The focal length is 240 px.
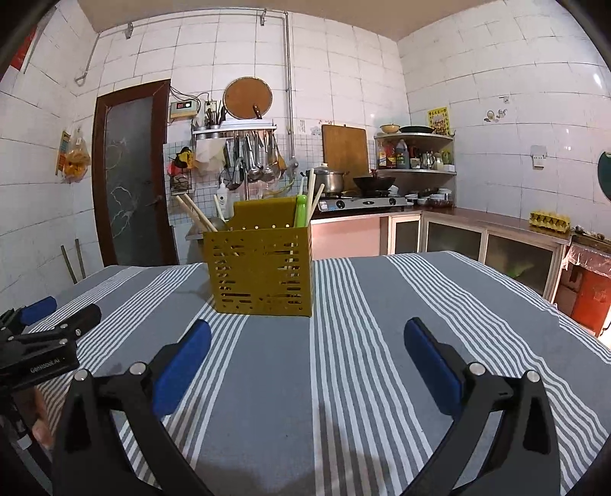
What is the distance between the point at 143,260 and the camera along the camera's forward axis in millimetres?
1456

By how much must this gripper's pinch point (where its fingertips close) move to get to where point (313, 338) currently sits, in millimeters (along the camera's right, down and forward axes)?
(8, 71, 145)

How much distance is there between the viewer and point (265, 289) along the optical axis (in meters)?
0.327

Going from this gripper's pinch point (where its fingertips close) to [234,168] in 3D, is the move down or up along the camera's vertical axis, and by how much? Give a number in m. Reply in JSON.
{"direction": "up", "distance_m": 0.598}

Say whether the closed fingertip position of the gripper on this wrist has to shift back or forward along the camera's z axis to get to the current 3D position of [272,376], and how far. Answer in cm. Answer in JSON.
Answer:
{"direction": "forward", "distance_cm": 8.4}

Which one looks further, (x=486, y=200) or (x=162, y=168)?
(x=486, y=200)

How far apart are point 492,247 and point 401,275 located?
1120mm

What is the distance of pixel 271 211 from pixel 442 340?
0.312m

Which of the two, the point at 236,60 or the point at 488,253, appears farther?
the point at 236,60

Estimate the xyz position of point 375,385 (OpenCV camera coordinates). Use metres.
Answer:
(0.066, 0.129, 0.191)

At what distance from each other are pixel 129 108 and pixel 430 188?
2693 millimetres

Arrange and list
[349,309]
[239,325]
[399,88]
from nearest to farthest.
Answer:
[239,325], [349,309], [399,88]

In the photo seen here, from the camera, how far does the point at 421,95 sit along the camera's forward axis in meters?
1.811

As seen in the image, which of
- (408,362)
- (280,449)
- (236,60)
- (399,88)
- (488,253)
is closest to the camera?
(280,449)

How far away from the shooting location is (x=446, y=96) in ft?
5.053

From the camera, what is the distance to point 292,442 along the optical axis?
0.450 ft

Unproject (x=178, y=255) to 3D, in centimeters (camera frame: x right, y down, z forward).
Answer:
(-93.6, 3.4, 154.6)

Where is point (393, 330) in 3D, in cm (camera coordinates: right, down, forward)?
(11.0, 10.2, 27.0)

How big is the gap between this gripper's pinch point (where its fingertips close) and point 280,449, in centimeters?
11.7

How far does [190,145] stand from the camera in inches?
54.58

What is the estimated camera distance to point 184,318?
319mm

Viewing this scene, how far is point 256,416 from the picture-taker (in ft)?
0.536

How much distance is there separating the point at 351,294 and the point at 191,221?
1.479m

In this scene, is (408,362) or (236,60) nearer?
(408,362)

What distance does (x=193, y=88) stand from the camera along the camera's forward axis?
1278mm

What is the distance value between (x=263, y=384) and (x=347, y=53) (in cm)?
250.5

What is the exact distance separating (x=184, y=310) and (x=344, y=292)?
271mm
